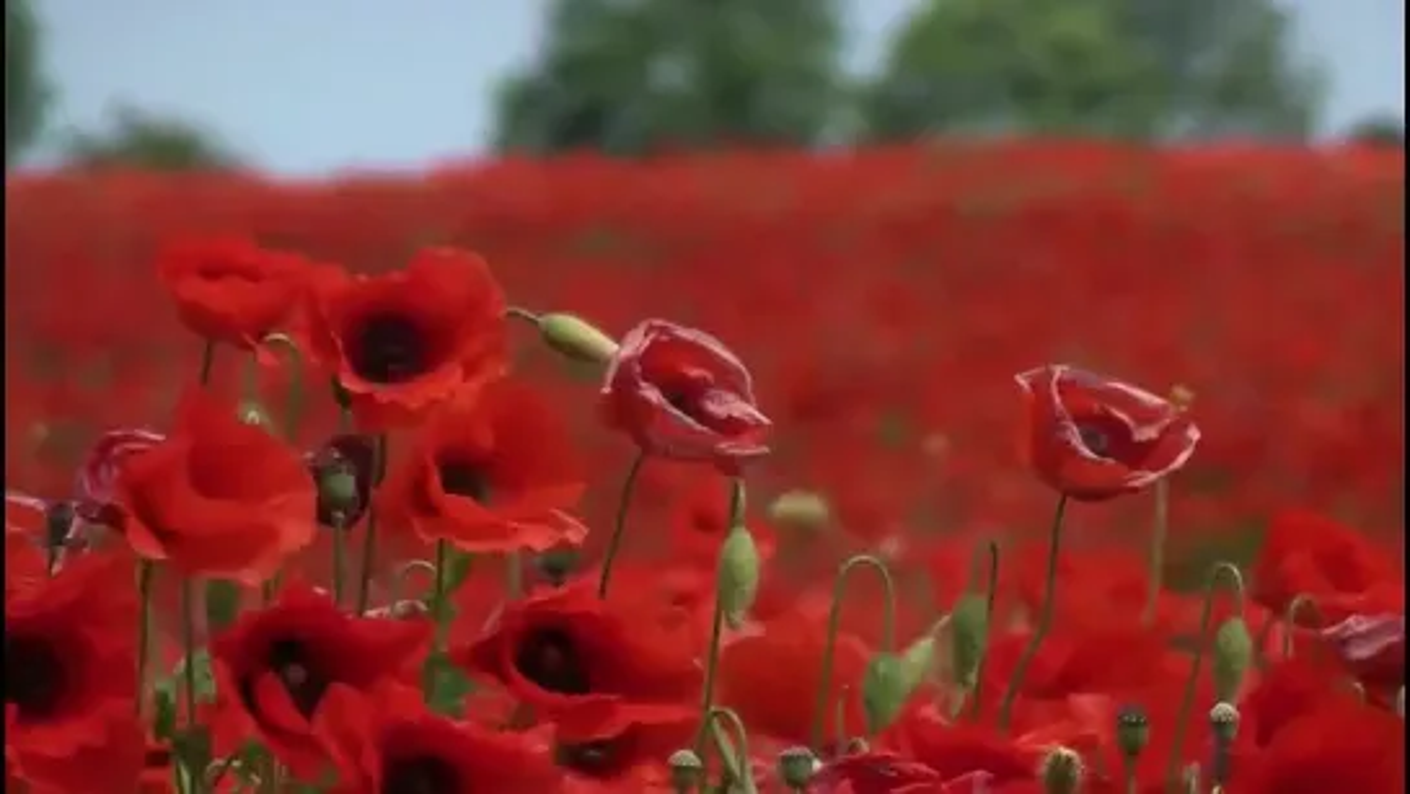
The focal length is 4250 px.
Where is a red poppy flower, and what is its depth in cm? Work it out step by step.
Position in the image: (588, 663)
Endpoints: (459, 647), (699, 691)
Size in pixels = √((699 - 459)² + (691 - 647)²) = 244 px
True size ≈ 7.0 cm
Depth = focal length × true size / size in pixels = 4250 × 7.0 / 244 = 121.9 cm
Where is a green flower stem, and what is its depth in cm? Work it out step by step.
Position in the image: (717, 622)
Endpoints: (699, 753), (738, 479)
Size in pixels = √((738 - 699)² + (753 - 479)²) = 277 px
True size ≈ 8.1 cm
Depth = focal length × true size / size in pixels = 4250 × 8.1 / 277 = 124.3 cm
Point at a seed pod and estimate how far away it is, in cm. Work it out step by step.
Position in the image: (738, 575)
Endpoints: (736, 627), (741, 526)
Size in pixels = √((741 - 736)² + (627 - 526)²) = 101 px
True size ≈ 2.9 cm
Depth = focal length × true size / size in pixels = 4250 × 2.9 / 101 = 122.0 cm
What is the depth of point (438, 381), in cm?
122.5
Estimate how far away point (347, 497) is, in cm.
120.9
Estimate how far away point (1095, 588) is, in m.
1.466
